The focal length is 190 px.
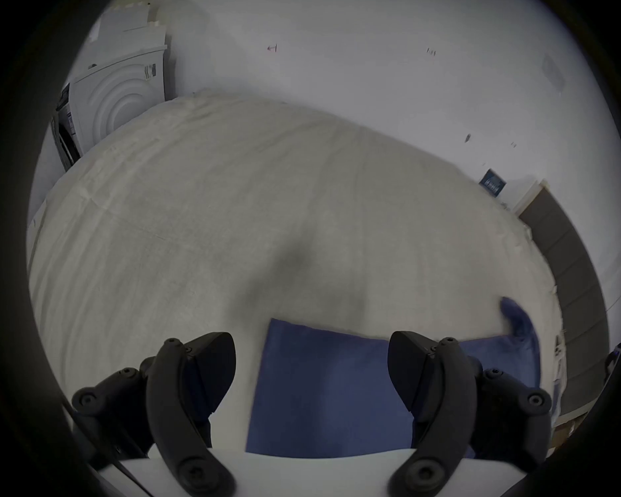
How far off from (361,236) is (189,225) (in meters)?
0.23

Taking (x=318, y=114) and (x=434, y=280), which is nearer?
(x=434, y=280)

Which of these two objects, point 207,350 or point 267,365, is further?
point 267,365

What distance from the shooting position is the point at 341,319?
18.4 centimetres

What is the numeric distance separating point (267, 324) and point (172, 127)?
0.57 m

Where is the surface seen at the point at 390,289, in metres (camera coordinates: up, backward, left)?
(-0.051, -0.215, -0.098)

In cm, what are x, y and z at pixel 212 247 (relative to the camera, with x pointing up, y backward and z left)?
(0.1, -19.9, 11.4)

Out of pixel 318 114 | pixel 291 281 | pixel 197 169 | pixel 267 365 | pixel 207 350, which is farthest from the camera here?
pixel 318 114

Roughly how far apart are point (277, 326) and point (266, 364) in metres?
0.04

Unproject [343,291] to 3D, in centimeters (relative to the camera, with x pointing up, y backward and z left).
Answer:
(-4.7, -20.2, -3.6)

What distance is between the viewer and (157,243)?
0.18m

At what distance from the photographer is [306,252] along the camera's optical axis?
22.1cm

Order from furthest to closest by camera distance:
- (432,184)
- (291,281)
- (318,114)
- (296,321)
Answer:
(318,114)
(432,184)
(291,281)
(296,321)

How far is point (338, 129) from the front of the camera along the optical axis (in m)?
0.52

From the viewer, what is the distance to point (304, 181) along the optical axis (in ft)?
0.98

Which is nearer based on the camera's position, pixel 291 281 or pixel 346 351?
pixel 346 351

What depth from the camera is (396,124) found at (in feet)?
2.19

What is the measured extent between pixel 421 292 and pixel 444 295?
0.05m

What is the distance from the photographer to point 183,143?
0.31m

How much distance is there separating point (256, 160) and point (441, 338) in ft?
1.33

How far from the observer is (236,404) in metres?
0.12

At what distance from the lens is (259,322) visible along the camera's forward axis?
16.7cm

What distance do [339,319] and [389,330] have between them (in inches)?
2.42
